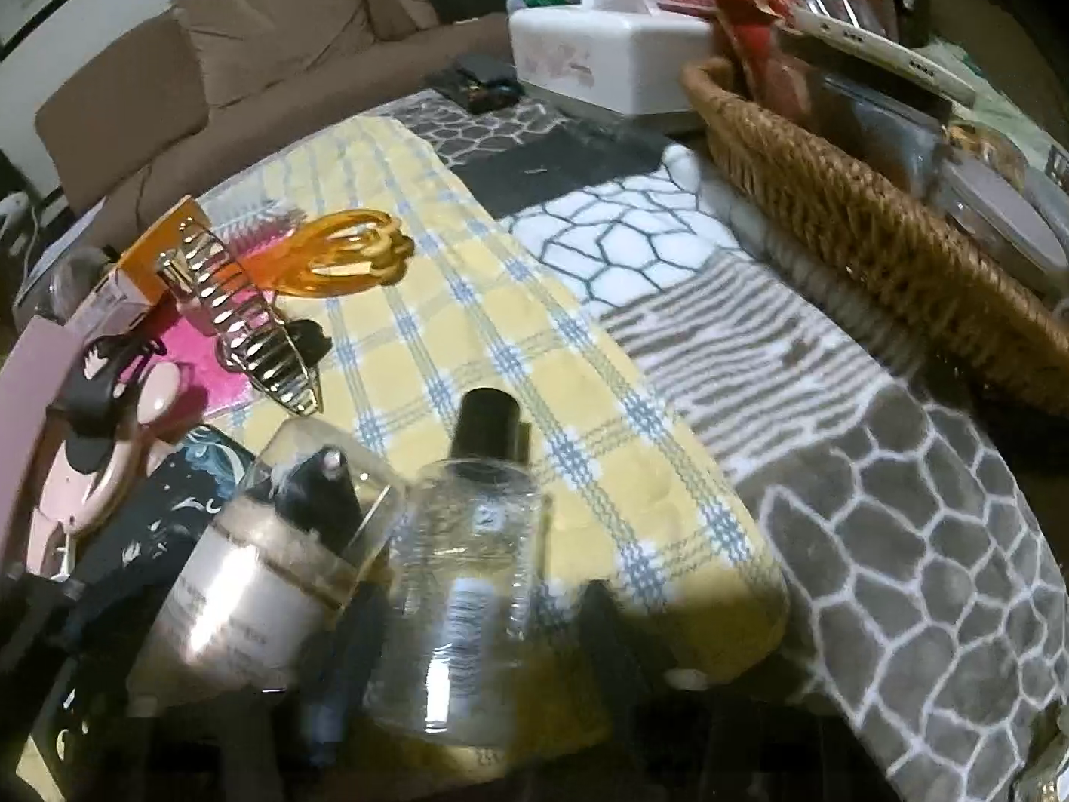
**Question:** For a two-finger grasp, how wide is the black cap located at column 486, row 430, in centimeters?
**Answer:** Somewhere near 1.8 centimeters.

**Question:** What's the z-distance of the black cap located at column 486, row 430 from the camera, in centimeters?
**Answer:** Looks like 13.2 centimeters.

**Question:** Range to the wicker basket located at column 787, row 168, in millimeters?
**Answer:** The camera is 118 millimeters from the wicker basket located at column 787, row 168.

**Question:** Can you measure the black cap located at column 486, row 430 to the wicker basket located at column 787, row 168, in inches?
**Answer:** Around 6.0 inches, point to point.

